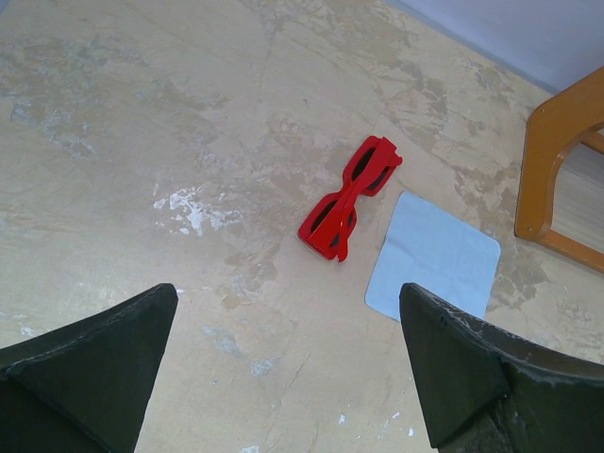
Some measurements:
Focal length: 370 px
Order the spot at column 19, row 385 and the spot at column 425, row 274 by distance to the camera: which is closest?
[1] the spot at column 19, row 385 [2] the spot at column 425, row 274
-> 1
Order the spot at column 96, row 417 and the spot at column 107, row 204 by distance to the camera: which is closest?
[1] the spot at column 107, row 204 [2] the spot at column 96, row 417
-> 2
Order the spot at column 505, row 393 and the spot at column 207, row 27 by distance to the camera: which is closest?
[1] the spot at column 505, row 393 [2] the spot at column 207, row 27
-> 1
